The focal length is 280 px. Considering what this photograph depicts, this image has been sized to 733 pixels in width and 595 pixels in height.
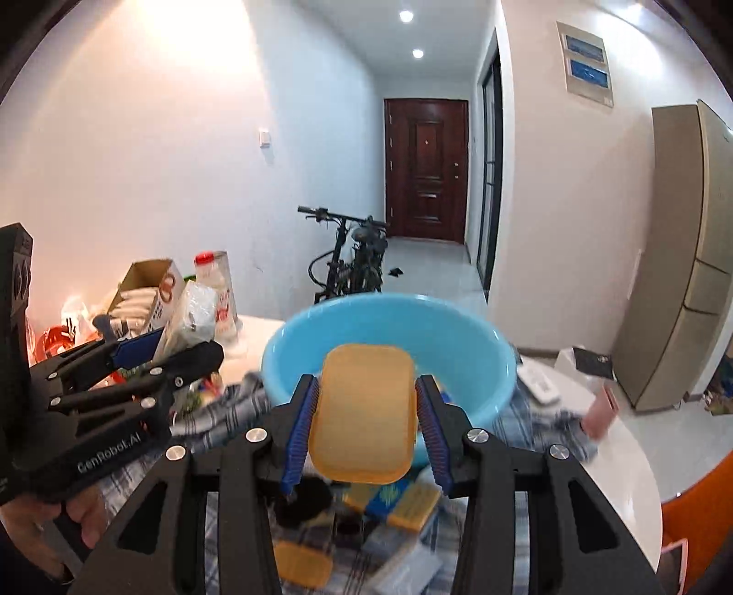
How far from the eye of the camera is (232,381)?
440 millimetres

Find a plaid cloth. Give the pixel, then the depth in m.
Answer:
(229, 412), 0.325 m

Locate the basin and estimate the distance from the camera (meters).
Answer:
(458, 330), 0.401 meters

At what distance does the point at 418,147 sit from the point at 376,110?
2.583 ft

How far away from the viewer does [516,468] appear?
0.06 meters

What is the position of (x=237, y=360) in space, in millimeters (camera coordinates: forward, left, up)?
(493, 247, -99)

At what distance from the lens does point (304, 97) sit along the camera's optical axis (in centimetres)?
140.3

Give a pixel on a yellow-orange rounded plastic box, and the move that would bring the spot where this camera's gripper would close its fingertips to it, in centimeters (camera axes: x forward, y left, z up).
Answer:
(364, 403), offset (-2.4, 0.2, 0.0)

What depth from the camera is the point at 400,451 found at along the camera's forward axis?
9.6 centimetres

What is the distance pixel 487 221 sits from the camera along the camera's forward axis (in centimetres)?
251.0

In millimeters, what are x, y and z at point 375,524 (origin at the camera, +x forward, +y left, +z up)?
(221, -9, -217)

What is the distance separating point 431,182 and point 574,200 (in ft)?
8.96

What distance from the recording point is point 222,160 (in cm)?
95.1

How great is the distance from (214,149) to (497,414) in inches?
48.85

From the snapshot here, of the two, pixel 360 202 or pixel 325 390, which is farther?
pixel 360 202

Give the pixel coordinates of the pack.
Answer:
(195, 311)

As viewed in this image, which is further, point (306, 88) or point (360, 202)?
point (360, 202)

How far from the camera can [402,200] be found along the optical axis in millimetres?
3785

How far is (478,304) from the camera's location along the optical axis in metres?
2.27

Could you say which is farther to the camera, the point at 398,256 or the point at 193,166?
the point at 398,256

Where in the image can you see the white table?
(619, 458)

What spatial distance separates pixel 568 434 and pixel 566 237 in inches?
52.04
